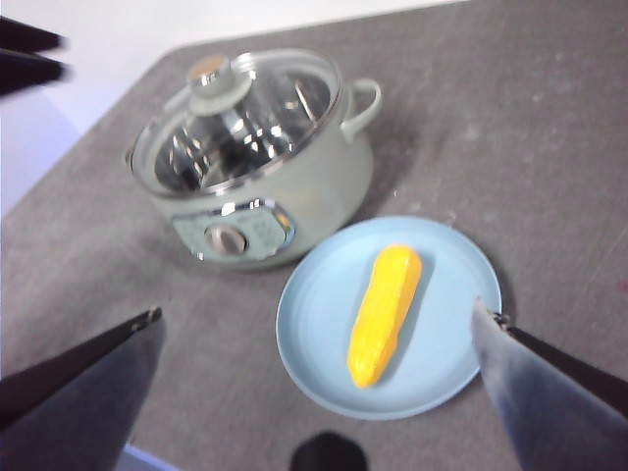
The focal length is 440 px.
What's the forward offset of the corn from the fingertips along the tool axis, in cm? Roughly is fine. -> 20 cm
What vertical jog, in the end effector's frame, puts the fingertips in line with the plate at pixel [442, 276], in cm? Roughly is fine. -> Down: 11 cm
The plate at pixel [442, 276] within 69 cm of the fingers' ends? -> Yes
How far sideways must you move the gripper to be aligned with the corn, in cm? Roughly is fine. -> Right: 5 cm
